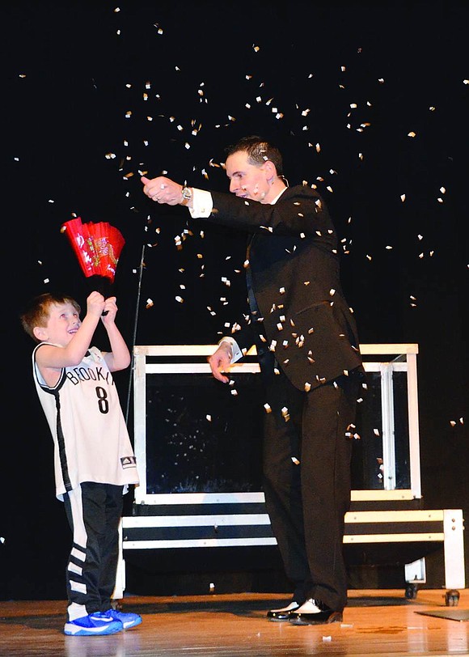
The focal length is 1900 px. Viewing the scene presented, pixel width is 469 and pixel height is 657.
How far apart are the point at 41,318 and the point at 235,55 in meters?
2.62

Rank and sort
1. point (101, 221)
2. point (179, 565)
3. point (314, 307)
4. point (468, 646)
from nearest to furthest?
point (468, 646) < point (314, 307) < point (179, 565) < point (101, 221)

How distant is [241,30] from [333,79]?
0.47 metres

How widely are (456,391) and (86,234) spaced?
2.76 m

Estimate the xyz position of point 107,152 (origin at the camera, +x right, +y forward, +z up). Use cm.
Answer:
(-56, 834, 77)

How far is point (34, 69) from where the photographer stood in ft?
27.3

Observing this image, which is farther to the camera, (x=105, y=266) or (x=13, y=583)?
(x=13, y=583)

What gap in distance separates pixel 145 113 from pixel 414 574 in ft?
7.84

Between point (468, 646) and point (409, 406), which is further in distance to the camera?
point (409, 406)

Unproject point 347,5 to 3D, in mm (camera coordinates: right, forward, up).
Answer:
(517, 8703, 1481)

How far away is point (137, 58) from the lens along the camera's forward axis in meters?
8.41

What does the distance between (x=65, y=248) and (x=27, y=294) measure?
26 cm

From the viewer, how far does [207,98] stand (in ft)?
27.8

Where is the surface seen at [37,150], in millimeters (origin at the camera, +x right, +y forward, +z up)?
(-855, 8242, 774)

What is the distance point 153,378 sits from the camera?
743 centimetres

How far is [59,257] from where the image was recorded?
26.7 feet

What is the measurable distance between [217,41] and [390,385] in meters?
1.92

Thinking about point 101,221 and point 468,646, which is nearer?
point 468,646

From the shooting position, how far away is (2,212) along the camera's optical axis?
8.15 metres

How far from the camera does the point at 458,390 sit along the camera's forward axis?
27.6 feet

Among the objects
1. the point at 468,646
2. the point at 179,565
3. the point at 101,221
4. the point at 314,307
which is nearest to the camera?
the point at 468,646

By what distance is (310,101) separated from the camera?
28.2 ft

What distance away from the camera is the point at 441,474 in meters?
8.28
